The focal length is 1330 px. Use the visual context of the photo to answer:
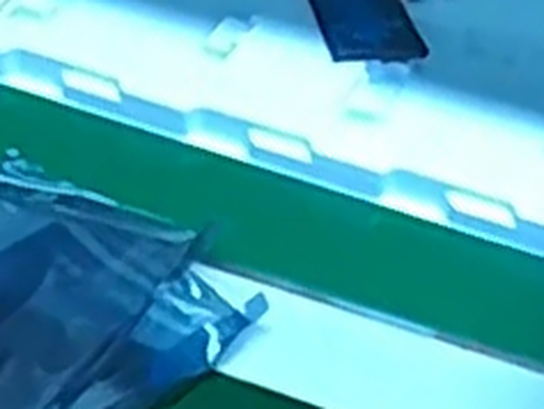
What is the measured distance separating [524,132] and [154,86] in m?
0.140

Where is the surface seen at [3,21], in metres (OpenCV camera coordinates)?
(-0.104, -0.071, 0.519)

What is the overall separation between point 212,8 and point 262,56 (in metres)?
0.048

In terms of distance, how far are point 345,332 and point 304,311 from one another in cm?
1.5

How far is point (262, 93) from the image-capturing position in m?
0.490

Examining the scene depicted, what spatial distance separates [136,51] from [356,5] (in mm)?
90

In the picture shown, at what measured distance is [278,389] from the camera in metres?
0.396

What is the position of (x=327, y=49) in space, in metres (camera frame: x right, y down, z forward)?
(0.021, -0.060, 0.513)

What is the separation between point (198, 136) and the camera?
1.583 feet

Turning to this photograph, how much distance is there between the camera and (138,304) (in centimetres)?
40.3

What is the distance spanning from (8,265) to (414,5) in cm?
21.2

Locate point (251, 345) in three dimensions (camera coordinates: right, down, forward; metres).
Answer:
(-0.006, 0.043, 0.404)

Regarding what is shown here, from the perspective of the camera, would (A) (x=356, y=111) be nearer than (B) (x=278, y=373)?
No

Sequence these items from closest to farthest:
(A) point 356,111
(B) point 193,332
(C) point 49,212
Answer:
(B) point 193,332 < (C) point 49,212 < (A) point 356,111

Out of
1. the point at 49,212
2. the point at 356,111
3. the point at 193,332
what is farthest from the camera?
the point at 356,111

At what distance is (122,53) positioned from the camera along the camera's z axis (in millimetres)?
515

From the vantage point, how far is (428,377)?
411 mm

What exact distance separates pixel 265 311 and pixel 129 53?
151mm

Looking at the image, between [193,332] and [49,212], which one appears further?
[49,212]

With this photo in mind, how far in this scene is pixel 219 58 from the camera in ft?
1.667

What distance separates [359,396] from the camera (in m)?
0.399

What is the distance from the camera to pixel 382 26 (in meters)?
0.528

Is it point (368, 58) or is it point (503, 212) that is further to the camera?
point (368, 58)
